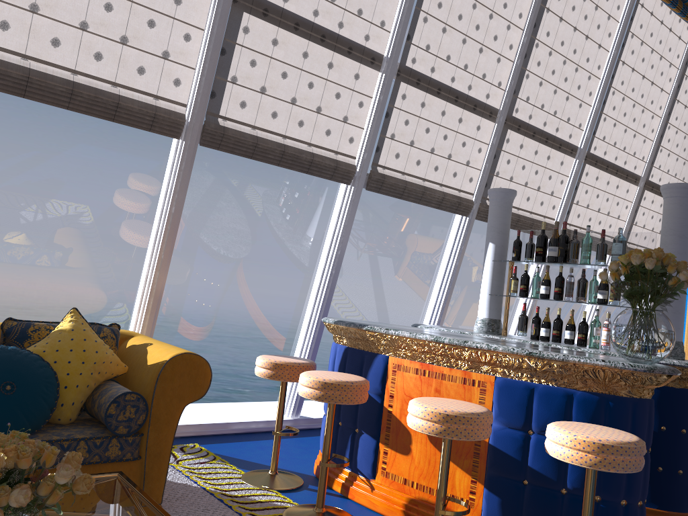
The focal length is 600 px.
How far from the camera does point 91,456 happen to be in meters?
2.81

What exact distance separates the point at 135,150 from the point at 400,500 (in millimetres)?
23187

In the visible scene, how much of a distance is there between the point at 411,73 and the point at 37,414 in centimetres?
381

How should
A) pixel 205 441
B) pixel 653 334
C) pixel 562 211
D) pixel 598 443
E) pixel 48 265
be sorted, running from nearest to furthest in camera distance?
pixel 598 443
pixel 653 334
pixel 205 441
pixel 562 211
pixel 48 265

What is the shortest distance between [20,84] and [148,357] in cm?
173

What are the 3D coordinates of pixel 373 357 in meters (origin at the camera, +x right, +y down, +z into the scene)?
(0.10, 0.57, 3.65)

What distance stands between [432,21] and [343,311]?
22.2 metres

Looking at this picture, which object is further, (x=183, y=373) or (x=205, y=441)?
(x=205, y=441)

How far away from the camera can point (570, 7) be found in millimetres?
6020

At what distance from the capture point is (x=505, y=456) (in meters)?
3.02

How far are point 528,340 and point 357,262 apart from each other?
2300cm

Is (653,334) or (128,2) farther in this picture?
(128,2)

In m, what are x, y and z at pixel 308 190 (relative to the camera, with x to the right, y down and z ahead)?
(-2.16, -3.27, 26.41)

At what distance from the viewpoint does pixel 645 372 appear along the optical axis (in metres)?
2.77

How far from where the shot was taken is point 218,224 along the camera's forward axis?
2483 cm

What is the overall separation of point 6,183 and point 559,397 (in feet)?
76.9

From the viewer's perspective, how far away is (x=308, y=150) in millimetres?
4655

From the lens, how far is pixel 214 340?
24990 millimetres

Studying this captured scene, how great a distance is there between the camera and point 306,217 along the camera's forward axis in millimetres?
26248

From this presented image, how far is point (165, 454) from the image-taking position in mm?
3028

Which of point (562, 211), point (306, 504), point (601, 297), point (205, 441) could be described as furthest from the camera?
point (562, 211)

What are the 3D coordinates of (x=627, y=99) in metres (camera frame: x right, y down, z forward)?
(3.22, -1.96, 7.08)
